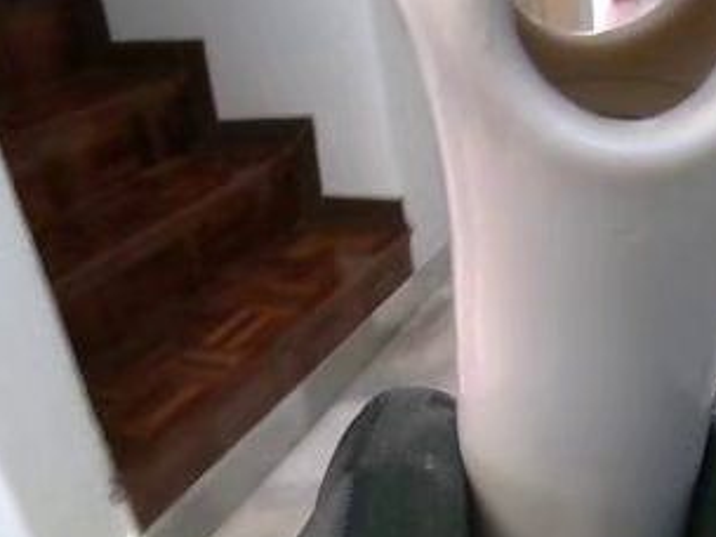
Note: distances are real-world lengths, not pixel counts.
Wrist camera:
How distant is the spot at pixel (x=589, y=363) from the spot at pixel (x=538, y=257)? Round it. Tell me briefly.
Around 1cm.
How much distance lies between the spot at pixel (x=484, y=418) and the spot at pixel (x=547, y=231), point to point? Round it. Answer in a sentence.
That's roughly 2cm.
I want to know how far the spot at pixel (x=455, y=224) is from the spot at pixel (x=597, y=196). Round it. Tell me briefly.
Straight line: 1cm.
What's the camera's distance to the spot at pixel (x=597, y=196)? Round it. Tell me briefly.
Somewhere near 6cm.
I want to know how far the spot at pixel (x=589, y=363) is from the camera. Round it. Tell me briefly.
7cm from the camera.
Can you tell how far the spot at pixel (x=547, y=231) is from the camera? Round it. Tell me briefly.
Close to 6cm.
